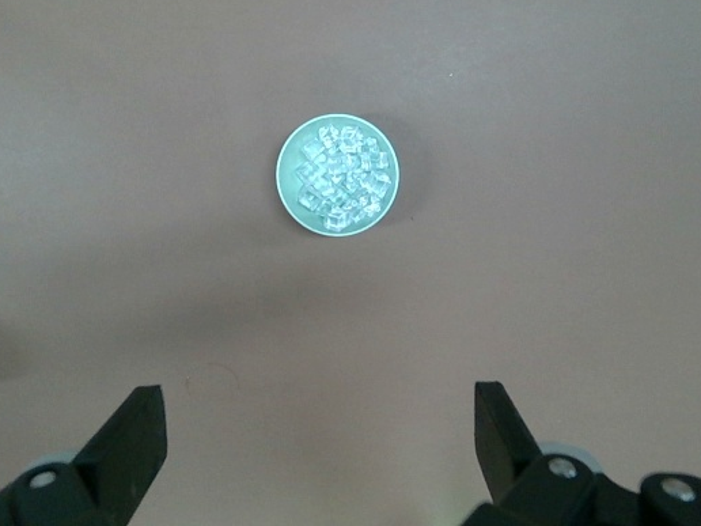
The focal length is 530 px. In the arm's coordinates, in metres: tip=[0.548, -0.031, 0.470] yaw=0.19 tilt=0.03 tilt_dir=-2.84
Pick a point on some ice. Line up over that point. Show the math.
Ice: pixel (344, 176)
Spot straight below the gripper: (352, 209)
Error right in the picture ≈ -0.008 m
Error up in the picture ≈ 0.037 m
Picture right, in the arm's axes = (cos(yaw), sin(yaw)) = (cos(0.19), sin(0.19)) = (0.982, 0.189)
Picture up, in the arm's axes = (-sin(yaw), cos(yaw)) = (-0.189, 0.982)
Move = error right × picture right + error up × picture up = -0.008 × (0.982, 0.189) + 0.037 × (-0.189, 0.982) = (-0.015, 0.035) m
New position = tip + move = (0.548, -0.031) + (-0.015, 0.035) = (0.533, 0.004) m
Distance to move = √((-0.015)² + 0.035²) = 0.038 m
Lined up to begin with (within 0.02 m)? 0.038 ≥ 0.02, so no
